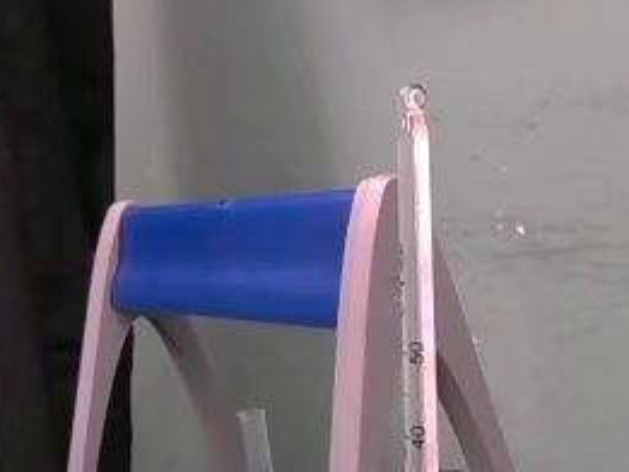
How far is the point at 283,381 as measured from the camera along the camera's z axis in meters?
1.234

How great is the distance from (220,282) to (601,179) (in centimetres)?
39.5

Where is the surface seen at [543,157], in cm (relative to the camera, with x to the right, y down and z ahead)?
(20.8, -7.1, 84.9)

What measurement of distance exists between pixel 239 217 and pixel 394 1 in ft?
1.644

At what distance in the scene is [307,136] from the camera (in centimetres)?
113.6

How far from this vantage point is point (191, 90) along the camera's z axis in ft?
4.389

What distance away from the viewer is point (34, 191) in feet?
3.387

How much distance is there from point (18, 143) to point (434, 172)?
44.3 centimetres

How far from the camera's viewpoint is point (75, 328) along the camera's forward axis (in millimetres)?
1058

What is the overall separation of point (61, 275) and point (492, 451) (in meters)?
0.677

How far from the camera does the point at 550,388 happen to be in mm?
890

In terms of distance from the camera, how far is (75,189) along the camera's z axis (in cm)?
107.8

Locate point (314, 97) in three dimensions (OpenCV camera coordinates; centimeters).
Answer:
(0.1, -16.4, 110.9)

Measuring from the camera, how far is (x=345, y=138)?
107.6 centimetres

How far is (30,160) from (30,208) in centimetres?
5.2

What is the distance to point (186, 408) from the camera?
141.7 cm

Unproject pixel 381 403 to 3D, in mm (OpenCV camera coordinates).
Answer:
(31, 76, 440)

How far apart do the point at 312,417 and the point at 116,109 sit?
623 mm
